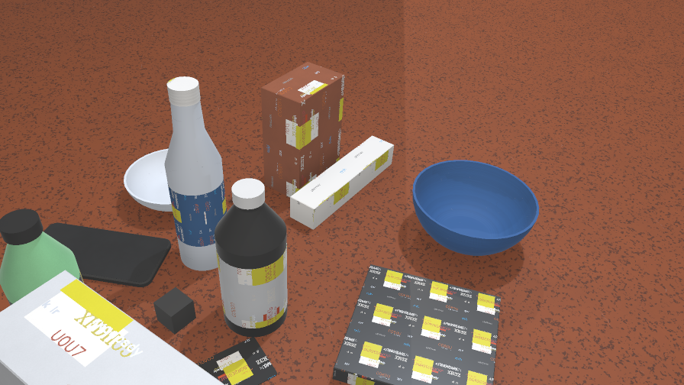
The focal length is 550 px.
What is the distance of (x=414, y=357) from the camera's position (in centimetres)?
55.3

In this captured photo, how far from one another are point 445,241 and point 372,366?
18.8 centimetres

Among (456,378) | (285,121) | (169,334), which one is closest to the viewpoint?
(456,378)

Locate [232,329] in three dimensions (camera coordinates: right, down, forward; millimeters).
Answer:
(-117, 147, 589)

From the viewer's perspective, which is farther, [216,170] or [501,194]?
[501,194]

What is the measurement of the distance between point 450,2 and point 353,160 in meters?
0.839

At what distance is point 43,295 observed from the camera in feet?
1.160

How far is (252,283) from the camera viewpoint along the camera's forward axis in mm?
534

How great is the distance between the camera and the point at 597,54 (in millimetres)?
1230

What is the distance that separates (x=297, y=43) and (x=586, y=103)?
597 millimetres

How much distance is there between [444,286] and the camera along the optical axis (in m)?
0.630

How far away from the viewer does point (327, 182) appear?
29.30 inches

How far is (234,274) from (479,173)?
0.387 metres

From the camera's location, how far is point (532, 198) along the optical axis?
70.1cm

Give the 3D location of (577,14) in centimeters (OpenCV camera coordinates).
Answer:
(61.1, -46.0, 142.5)

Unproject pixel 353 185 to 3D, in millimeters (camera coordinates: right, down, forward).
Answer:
(17, -10, 769)

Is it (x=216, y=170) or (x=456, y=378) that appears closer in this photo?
(x=456, y=378)

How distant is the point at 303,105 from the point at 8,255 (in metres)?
0.357

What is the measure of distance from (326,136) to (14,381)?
1.656 ft

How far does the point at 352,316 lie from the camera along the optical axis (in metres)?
0.589

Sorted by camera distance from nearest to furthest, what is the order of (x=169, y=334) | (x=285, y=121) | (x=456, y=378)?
(x=456, y=378)
(x=169, y=334)
(x=285, y=121)

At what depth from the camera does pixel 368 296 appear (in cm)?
61.2

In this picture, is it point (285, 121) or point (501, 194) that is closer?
point (285, 121)
